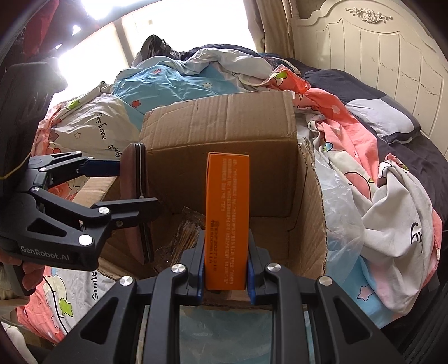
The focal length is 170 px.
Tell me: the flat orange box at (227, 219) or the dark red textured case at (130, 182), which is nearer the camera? The flat orange box.
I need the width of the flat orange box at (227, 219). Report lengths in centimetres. 2.2 cm.
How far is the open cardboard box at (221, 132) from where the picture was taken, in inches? 7.9 in.
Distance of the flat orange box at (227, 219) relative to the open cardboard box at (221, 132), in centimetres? 14.3 cm.
